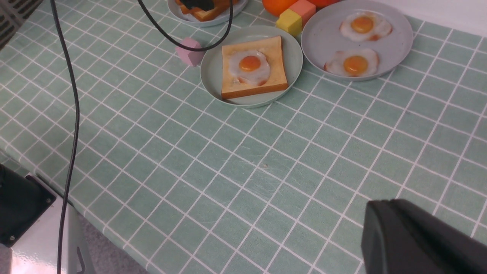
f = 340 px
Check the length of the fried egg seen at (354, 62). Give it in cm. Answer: about 8.8 cm
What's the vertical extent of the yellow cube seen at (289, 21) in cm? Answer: about 3.9 cm
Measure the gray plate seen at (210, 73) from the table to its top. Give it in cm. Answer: about 1.8 cm
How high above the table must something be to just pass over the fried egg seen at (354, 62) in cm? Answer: about 1.5 cm
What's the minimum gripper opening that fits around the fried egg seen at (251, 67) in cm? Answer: about 7.5 cm
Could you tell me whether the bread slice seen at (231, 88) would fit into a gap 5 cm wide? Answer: no
